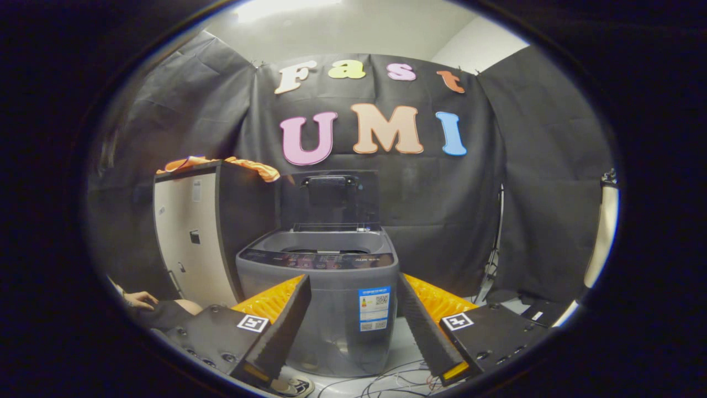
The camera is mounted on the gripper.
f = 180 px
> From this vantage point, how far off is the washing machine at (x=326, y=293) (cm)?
31.2 centimeters
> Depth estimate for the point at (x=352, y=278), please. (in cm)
31.5 centimeters
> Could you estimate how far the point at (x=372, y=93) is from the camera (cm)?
76.9 centimeters
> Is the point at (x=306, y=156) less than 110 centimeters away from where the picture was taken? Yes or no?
Yes
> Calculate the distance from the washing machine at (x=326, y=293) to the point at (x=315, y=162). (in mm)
660 millimeters
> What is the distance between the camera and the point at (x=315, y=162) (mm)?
799 millimeters
